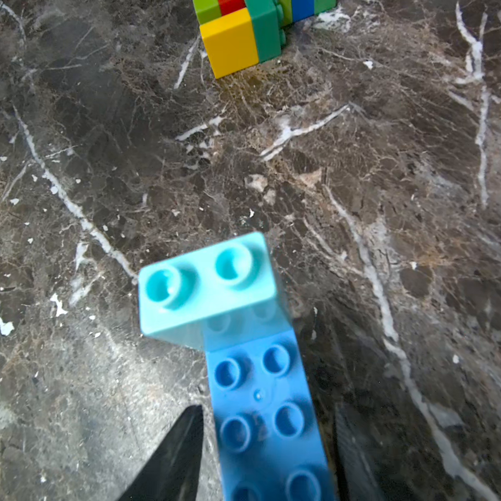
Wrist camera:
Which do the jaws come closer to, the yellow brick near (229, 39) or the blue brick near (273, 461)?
the blue brick
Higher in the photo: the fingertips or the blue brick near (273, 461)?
the fingertips
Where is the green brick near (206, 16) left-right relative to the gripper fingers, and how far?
0.047 metres left
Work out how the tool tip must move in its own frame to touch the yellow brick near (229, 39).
0.027 metres left, 0.130 metres up and 0.196 metres forward
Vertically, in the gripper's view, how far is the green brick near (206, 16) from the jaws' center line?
0.148 metres up
